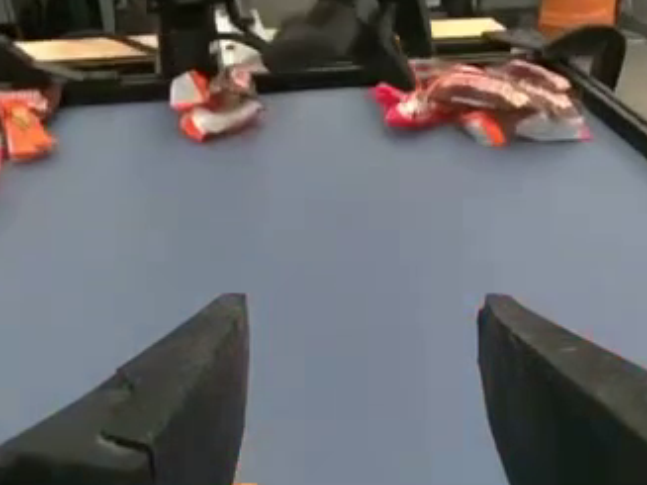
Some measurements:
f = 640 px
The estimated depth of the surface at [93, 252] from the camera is 0.41 metres.
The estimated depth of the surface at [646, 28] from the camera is 3.21 metres.
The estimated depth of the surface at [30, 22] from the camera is 2.54 metres.
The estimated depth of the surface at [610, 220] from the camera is 0.45 metres.
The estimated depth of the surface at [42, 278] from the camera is 0.39 metres.
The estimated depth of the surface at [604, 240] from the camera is 0.43 metres.
